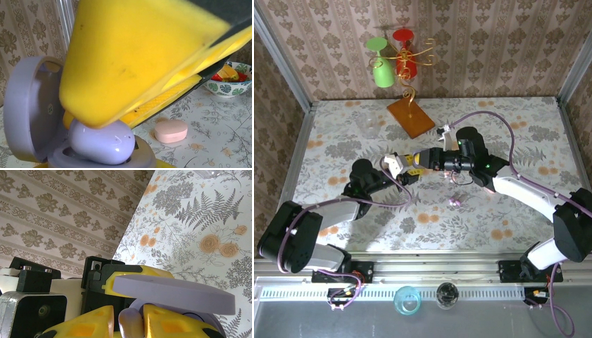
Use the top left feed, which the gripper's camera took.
width of the pink pebble-shaped case seen at (171, 130)?

about 57mm

Out of the pink pebble-shaped case seen at (171, 130) and the patterned bowl seen at (236, 80), which is closer in?

the pink pebble-shaped case

How far away does the round lid seen at (28, 108) sit from the point where this was shot?

about 57mm

